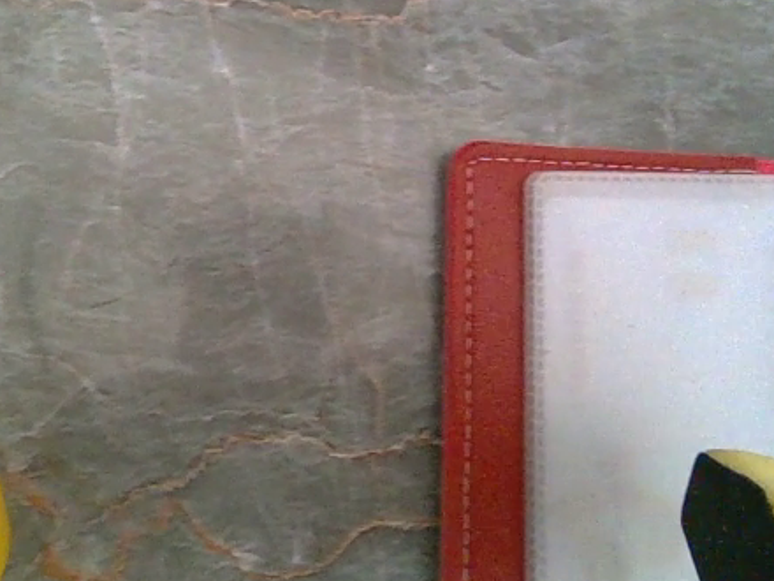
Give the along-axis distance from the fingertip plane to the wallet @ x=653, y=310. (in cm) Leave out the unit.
4.0
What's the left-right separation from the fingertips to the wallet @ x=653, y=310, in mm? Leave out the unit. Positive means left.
-57
